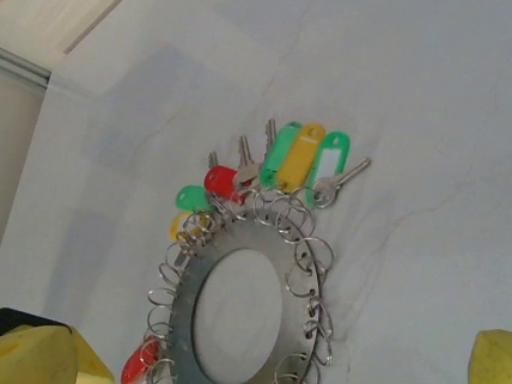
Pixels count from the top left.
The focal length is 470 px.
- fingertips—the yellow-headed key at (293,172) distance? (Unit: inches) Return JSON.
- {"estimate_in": 8}
